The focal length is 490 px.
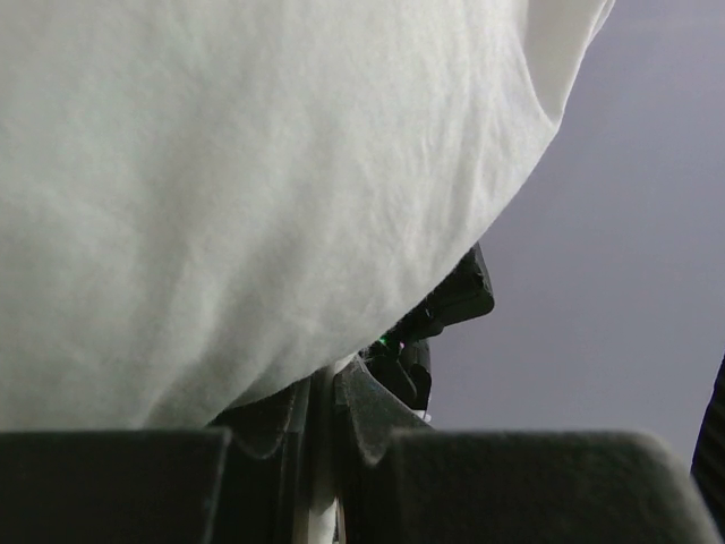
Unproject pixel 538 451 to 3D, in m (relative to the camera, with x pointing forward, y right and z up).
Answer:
(0.033, 0.012, -0.012)

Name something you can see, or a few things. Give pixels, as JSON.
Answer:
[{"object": "pillow", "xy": [143, 170]}]

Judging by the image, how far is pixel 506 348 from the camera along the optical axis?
79.9 centimetres

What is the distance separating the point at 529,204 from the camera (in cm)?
72.8

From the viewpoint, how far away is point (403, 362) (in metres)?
0.38

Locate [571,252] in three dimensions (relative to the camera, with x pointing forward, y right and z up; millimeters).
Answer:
(739, 306, 29)

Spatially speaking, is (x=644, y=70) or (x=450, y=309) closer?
(x=450, y=309)

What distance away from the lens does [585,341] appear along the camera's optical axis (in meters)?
0.78

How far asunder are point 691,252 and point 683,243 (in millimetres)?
18

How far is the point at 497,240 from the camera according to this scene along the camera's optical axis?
748 millimetres

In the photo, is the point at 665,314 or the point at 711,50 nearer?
the point at 711,50

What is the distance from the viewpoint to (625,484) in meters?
0.03

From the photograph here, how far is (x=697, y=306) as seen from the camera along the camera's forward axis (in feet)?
2.41

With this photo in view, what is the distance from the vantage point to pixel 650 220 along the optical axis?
712mm

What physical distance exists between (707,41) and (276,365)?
0.77 metres

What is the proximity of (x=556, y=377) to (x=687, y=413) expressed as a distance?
0.20 metres

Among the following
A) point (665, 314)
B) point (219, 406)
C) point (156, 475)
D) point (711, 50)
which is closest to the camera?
point (156, 475)

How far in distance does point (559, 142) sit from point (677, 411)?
46.6 centimetres
